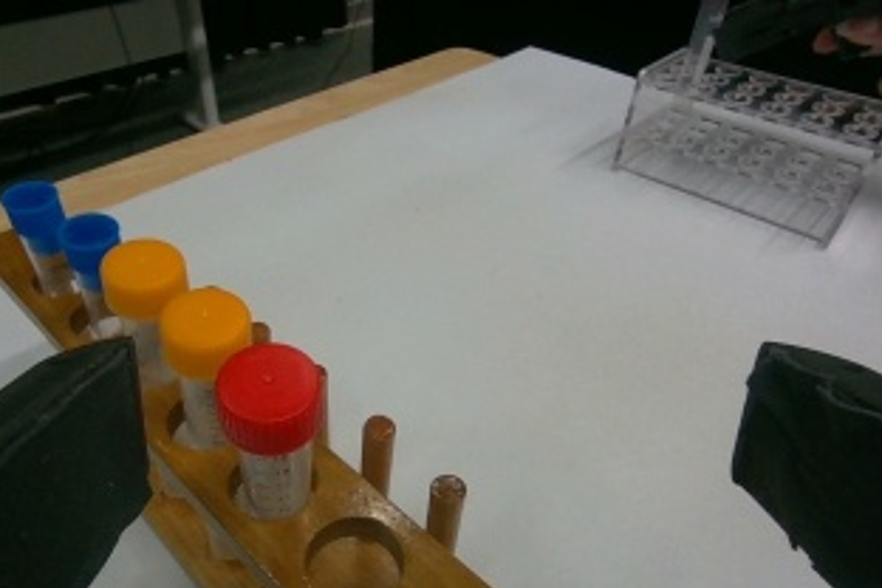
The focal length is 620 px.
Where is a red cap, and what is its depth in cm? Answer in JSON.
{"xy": [267, 380], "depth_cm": 11.8}
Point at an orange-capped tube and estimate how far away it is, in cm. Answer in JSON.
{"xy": [204, 318], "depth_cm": 14.4}
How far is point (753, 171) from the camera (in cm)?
42.6
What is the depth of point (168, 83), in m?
2.160
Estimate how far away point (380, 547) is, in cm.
15.3
